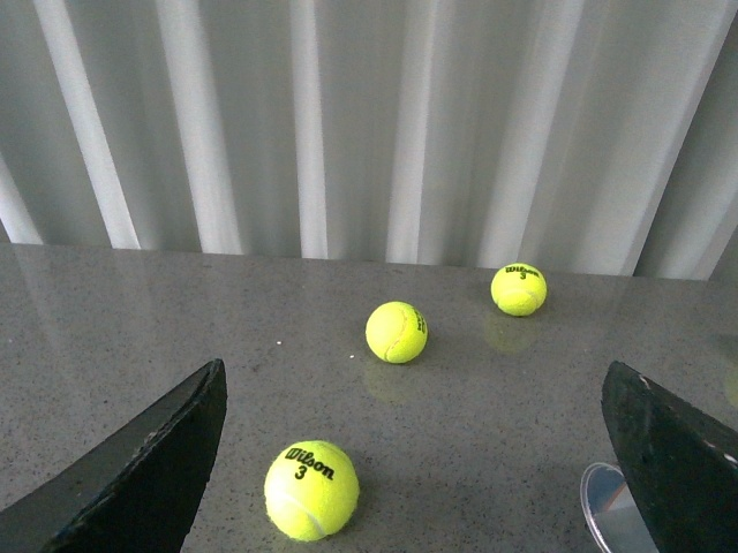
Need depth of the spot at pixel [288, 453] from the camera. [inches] About 13.1 in
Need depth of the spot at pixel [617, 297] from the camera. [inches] About 26.1 in
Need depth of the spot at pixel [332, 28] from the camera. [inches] About 21.0 in
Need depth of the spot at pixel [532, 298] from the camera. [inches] About 22.6 in
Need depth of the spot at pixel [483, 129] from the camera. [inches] About 24.4 in
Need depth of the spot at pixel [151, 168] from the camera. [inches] About 26.2 in
